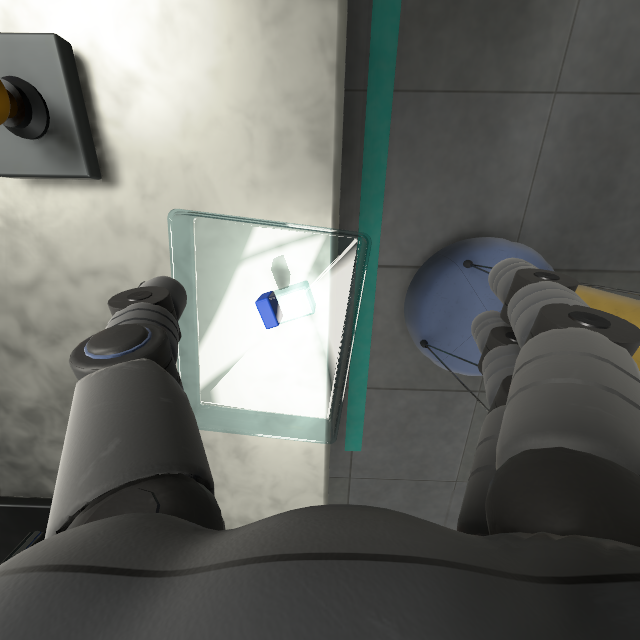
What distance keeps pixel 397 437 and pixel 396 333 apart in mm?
602

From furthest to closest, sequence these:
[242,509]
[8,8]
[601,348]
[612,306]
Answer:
[612,306], [242,509], [8,8], [601,348]

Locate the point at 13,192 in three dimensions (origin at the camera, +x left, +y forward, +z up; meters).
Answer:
(0.410, 0.372, 0.171)

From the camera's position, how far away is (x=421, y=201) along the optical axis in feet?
3.53

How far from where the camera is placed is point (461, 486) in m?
1.59

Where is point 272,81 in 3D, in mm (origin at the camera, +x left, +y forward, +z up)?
(55, 324, 277)

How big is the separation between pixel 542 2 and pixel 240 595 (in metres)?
1.50

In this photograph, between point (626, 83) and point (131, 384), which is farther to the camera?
point (626, 83)

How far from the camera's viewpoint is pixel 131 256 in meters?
0.40

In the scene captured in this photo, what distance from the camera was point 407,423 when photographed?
1.44 meters

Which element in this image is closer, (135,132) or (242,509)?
(135,132)

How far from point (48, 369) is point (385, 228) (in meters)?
1.07

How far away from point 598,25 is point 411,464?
6.216 feet

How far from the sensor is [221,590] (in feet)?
0.09

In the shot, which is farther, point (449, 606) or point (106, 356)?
point (106, 356)

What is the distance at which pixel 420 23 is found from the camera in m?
0.90

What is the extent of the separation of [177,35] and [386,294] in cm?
102.4

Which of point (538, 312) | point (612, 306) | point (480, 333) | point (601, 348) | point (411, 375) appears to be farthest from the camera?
point (411, 375)

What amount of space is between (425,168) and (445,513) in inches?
73.56

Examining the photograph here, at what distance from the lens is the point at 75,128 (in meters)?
0.33

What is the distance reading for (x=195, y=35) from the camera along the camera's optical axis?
31.1 cm

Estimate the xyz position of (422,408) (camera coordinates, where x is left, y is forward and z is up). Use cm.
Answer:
(-51.9, 141.0, -44.8)

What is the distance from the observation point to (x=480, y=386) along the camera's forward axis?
1357mm
